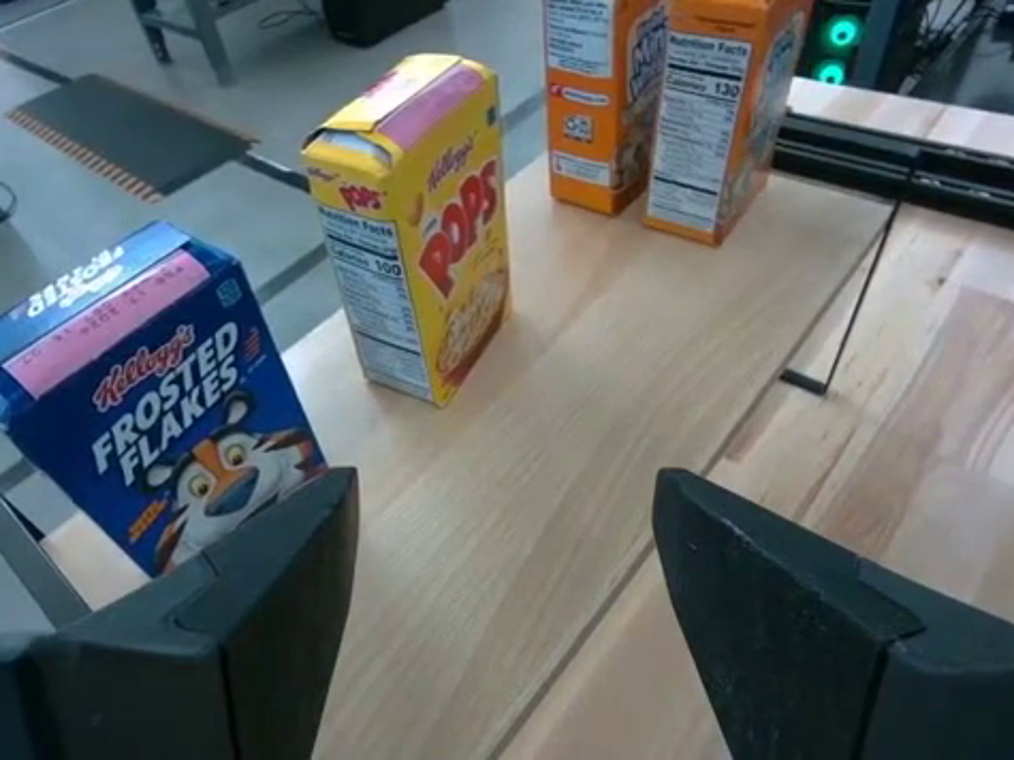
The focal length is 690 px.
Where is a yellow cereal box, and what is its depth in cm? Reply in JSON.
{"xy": [402, 152], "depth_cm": 22.6}
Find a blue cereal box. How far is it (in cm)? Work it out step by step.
Pixel: (122, 374)
Endpoints: (42, 469), (266, 328)
Size in the image = √((266 − 42)² + (469 − 328)²) = 265 px
Actual size ≈ 7.1 cm
Depth = focal length × actual size / size in the image = 690 × 7.1 / 265 = 18.5 cm
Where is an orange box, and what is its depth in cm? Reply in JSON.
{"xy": [735, 41], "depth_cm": 28.4}
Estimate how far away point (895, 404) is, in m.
0.45
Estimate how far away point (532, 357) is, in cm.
32.1
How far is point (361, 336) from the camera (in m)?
0.30
